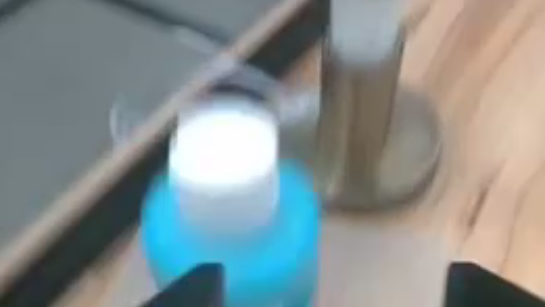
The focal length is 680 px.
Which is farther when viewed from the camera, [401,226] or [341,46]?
[401,226]

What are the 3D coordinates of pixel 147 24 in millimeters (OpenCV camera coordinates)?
(-352, -363, 1920)

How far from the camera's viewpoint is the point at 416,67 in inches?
17.41

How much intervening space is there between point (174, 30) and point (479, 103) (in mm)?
1568

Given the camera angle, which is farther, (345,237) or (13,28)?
(13,28)

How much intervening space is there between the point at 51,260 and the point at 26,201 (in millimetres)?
1240

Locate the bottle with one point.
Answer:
(234, 282)

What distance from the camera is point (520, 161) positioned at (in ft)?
1.253

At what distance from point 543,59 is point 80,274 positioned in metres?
0.319

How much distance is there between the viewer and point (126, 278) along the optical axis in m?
0.340

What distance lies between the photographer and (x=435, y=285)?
33.0 centimetres

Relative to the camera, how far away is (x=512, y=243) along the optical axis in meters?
0.345

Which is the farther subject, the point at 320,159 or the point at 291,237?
the point at 320,159

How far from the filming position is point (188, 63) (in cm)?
179.6

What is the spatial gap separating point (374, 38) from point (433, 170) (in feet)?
0.295

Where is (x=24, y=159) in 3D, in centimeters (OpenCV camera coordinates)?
(-57.7, 1.5, 157.9)

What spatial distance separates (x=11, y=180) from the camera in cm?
153.9

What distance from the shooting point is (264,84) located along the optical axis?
41.2 cm
